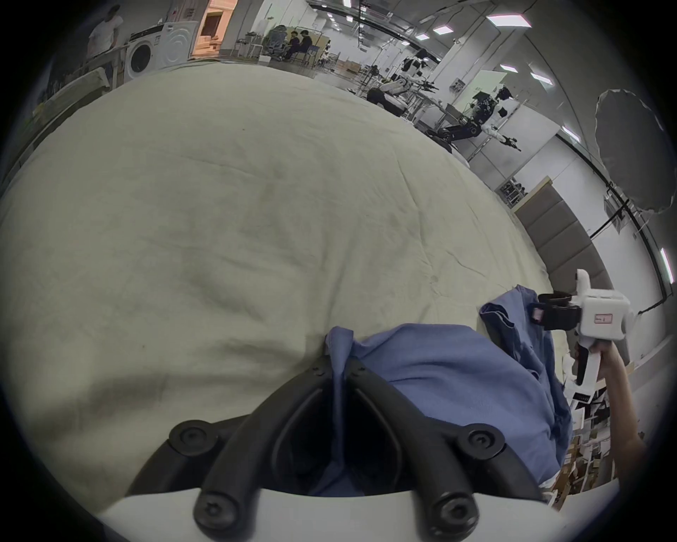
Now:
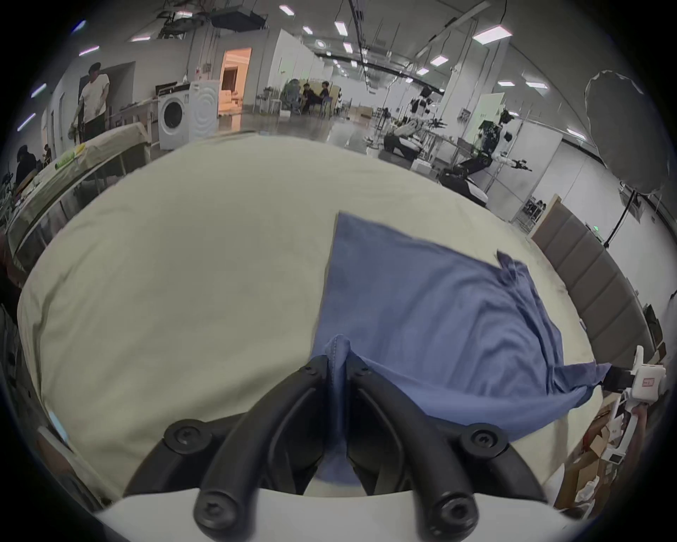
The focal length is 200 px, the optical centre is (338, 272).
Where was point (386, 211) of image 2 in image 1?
[364, 133]
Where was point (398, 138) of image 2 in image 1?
[383, 93]
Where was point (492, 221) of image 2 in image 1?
[480, 184]
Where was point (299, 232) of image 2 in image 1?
[226, 133]
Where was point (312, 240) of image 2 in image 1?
[243, 142]
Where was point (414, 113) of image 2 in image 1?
[404, 72]
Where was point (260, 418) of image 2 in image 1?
on the gripper
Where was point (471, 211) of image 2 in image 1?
[460, 167]
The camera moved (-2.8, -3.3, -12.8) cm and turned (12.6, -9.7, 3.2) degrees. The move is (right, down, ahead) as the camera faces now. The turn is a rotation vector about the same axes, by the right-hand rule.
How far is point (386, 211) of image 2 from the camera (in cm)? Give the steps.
In image 1: (364, 133)
Lens distortion: too large to triangulate
Estimated depth: about 46.8 cm
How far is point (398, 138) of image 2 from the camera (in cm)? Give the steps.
In image 1: (383, 93)
Lens distortion: too large to triangulate
Estimated depth: about 315.5 cm
